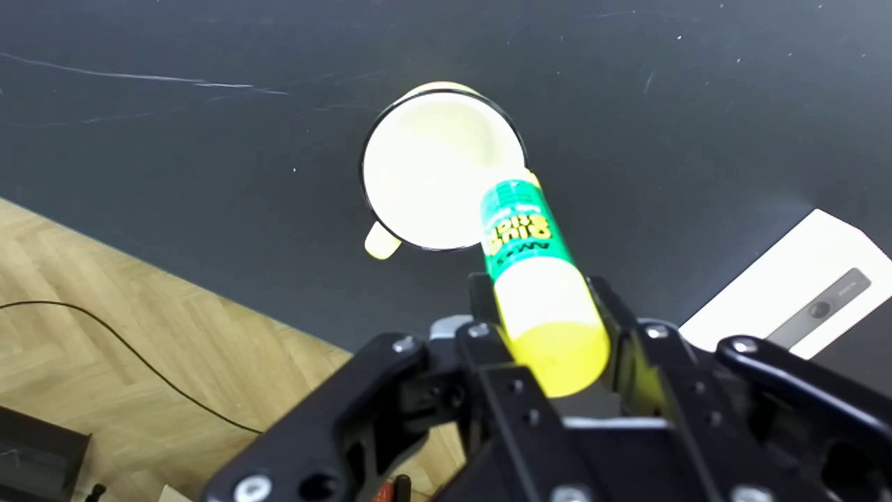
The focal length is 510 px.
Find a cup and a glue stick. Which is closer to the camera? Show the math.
Cup: pixel (416, 204), depth ≈ 30.2 cm
Glue stick: pixel (555, 333), depth ≈ 13.7 cm
Comparison: 13.7 < 30.2
Answer: glue stick
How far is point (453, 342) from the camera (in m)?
0.130
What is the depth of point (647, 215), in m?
0.398
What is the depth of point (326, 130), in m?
0.365
